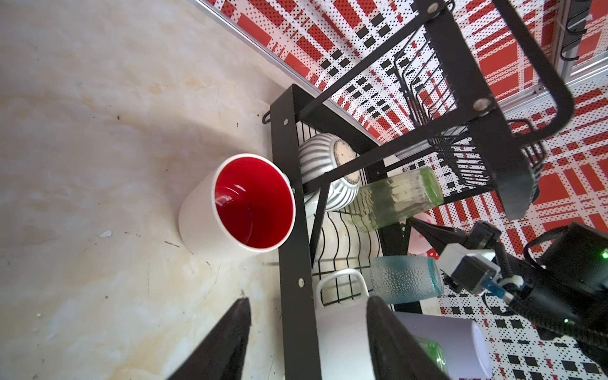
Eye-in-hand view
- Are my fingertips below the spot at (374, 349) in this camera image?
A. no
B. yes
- A
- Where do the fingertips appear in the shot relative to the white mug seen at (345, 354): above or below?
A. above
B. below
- A
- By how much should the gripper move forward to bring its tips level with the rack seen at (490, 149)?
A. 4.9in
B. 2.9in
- B
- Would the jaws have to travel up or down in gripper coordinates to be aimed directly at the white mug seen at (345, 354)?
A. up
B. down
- B
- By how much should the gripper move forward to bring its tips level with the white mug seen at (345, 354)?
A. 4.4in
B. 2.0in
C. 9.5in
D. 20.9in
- B
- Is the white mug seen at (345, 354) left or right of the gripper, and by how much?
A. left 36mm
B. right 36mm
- B
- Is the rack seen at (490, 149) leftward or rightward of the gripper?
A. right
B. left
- A
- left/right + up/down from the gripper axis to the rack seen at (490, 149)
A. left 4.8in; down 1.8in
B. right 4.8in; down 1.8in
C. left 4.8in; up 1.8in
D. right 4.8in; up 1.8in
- D
